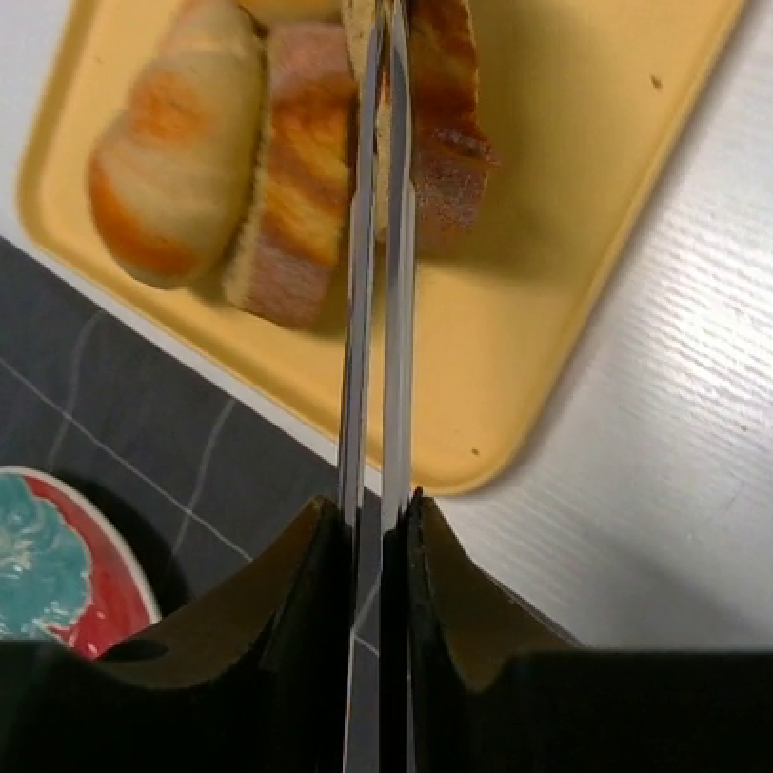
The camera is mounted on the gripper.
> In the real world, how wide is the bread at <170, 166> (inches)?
About 1.8 inches across.
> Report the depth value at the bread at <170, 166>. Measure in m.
It's 0.252 metres away.
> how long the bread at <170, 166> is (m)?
0.097 metres, roughly.
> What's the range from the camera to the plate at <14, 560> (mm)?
378 millimetres, roughly.
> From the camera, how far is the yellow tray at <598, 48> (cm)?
Roughly 24.3 centimetres.
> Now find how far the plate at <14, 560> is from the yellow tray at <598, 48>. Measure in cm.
approx 35.3 centimetres
